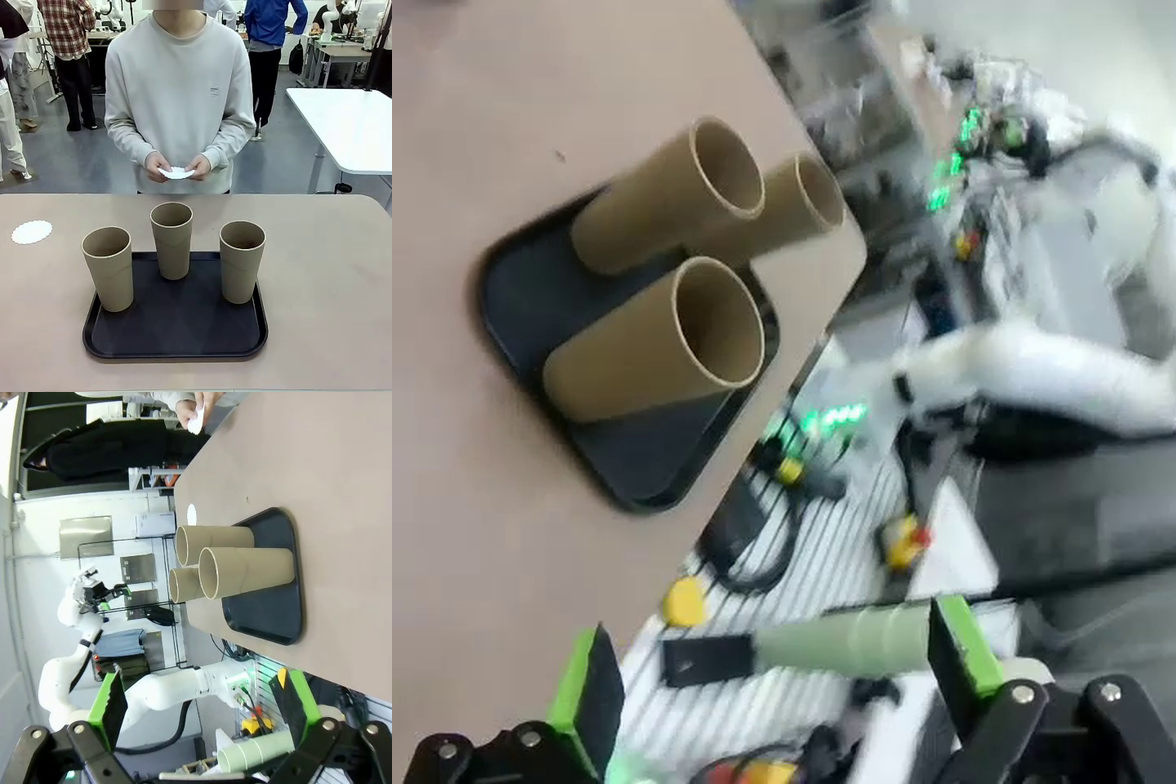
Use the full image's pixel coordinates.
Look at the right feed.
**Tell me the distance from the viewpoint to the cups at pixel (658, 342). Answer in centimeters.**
about 34.5 cm

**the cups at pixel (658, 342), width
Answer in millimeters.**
about 75 mm

